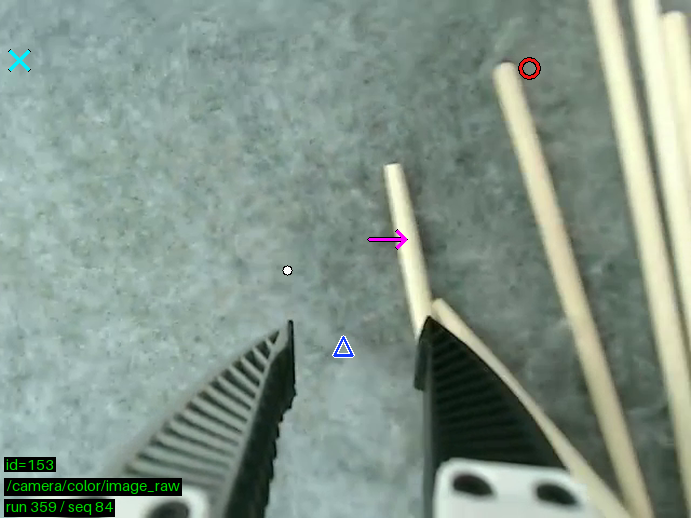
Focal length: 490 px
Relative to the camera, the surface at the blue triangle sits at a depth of 15.3 cm.
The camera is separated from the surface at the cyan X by 16.3 cm.
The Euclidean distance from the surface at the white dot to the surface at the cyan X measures 11.4 cm.
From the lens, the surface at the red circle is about 14.2 cm away.
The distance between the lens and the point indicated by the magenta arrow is 14.5 cm.
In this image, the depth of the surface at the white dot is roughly 15.5 cm.
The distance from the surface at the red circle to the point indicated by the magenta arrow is 6.0 cm.
